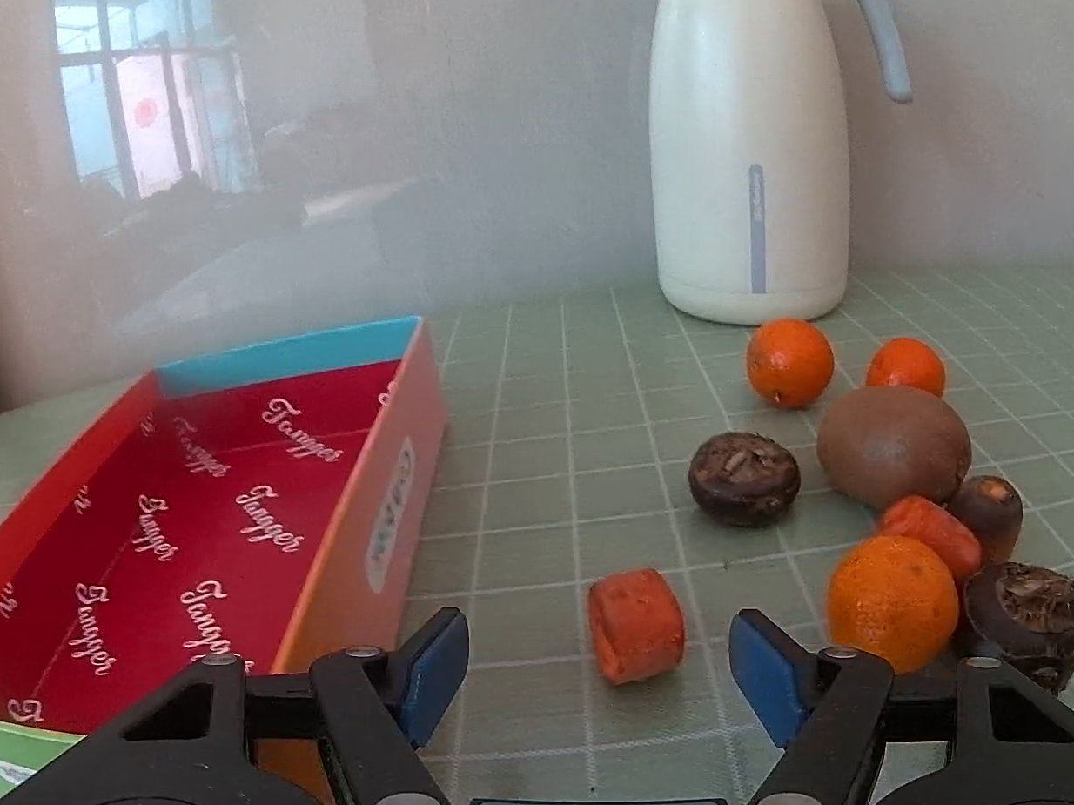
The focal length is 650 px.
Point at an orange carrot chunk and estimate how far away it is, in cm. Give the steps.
Pixel: (635, 612)
Opposite edges: (625, 571), (648, 677)
Size in the image = √((648 - 625)² + (677 - 571)²) = 108 px
True size ≈ 3.0 cm
Depth = focal length × true size / size in the image = 650 × 3.0 / 108 = 18.1 cm
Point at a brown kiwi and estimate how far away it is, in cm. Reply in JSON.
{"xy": [887, 443], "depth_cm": 21.3}
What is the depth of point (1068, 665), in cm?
13.9
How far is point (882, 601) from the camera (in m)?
0.15
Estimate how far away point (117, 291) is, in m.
0.46
